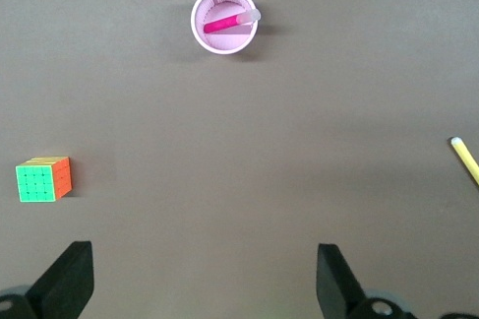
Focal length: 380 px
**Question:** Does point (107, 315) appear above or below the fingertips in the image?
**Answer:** Point (107, 315) appears below the fingertips in the image.

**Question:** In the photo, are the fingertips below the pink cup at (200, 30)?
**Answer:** Yes.

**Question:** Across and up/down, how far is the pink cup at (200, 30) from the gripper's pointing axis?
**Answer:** Go 0.032 meters to the left and 0.158 meters up.

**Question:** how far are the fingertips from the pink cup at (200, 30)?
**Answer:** I'd put it at 0.433 meters.

